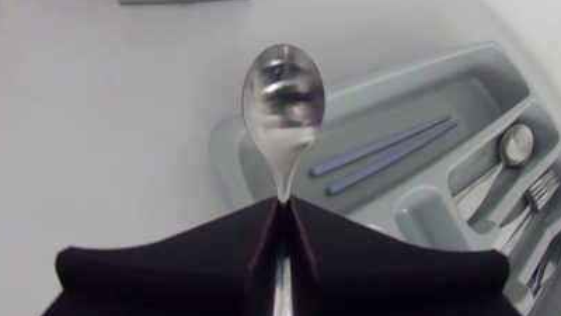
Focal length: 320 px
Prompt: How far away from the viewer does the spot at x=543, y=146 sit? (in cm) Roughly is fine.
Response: 28 centimeters

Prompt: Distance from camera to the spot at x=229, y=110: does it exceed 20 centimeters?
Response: yes

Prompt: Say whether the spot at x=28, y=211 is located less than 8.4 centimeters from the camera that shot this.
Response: no

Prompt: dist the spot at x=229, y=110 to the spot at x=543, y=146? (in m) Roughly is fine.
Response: 0.35 meters

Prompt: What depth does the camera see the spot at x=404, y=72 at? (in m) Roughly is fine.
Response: 0.24 meters

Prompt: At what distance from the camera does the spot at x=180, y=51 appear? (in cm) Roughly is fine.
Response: 25 centimeters

